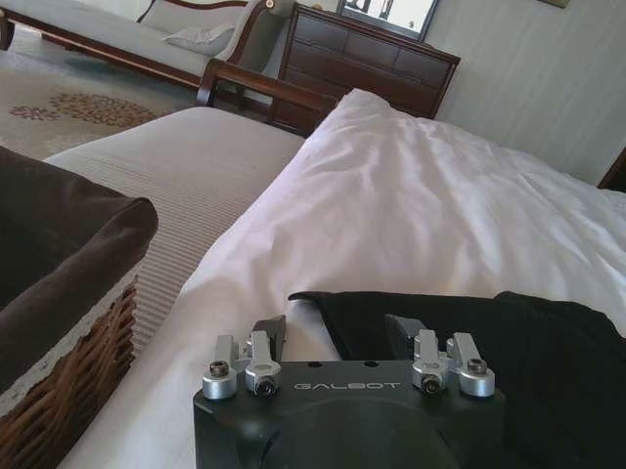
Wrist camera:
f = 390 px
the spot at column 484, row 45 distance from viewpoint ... 286 cm
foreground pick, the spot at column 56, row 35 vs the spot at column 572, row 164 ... The spot at column 56, row 35
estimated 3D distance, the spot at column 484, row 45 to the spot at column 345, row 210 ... 311 cm
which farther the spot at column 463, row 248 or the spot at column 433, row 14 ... The spot at column 433, row 14
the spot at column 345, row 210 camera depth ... 39 cm
